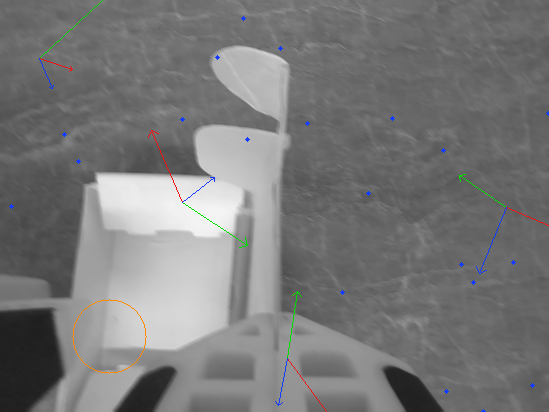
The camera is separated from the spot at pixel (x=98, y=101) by 28.5 cm.
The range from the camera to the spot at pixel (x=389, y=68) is 29.6 cm.
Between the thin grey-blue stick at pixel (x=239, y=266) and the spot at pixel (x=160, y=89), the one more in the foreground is the thin grey-blue stick at pixel (x=239, y=266).
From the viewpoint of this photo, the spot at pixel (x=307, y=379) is 6.1 cm away.
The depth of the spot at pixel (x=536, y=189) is 27.5 cm.
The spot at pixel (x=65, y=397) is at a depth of 19.7 cm.
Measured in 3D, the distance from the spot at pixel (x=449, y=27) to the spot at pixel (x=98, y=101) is 32.1 cm.
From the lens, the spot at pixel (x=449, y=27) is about 30.5 cm away.
